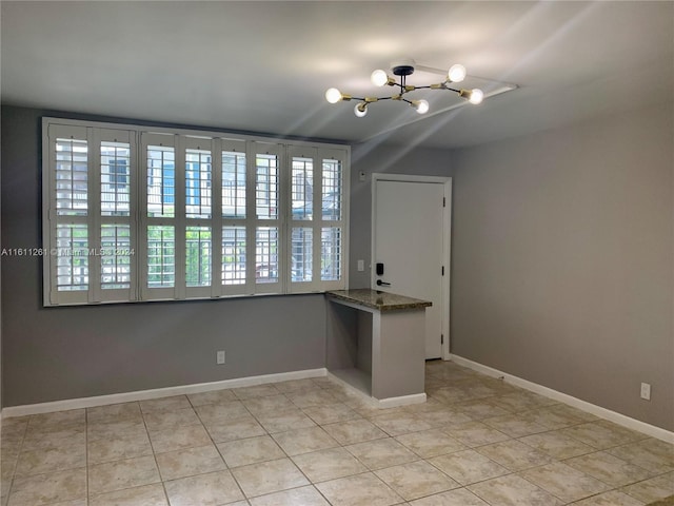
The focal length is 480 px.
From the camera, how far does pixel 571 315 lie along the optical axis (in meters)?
4.07

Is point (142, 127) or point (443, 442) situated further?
point (142, 127)

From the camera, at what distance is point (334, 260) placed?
4918 millimetres

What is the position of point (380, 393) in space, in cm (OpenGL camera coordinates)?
(36, -117, -400)

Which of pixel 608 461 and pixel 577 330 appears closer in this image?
pixel 608 461

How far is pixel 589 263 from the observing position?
154 inches

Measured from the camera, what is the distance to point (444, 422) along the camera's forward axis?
371 cm

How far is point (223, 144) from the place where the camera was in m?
4.37

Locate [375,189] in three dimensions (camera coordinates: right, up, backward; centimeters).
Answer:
(41, 67, -509)

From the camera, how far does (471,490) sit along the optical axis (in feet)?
8.90

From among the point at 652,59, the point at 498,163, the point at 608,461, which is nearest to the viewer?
the point at 652,59

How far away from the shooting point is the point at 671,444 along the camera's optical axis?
10.9 ft

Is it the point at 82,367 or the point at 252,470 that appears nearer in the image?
the point at 252,470

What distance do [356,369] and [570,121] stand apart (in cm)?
302

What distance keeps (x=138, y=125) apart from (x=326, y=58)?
7.12 feet

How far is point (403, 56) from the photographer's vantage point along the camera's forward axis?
2541mm

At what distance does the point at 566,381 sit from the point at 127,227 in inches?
155

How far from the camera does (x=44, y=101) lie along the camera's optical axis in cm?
353

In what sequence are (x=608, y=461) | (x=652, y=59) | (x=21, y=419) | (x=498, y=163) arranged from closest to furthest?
(x=652, y=59), (x=608, y=461), (x=21, y=419), (x=498, y=163)

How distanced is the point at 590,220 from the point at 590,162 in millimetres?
468

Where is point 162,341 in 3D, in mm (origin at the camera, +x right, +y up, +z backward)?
(-1534, -774, -4230)

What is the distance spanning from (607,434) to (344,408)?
1.96 meters

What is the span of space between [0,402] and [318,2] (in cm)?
370
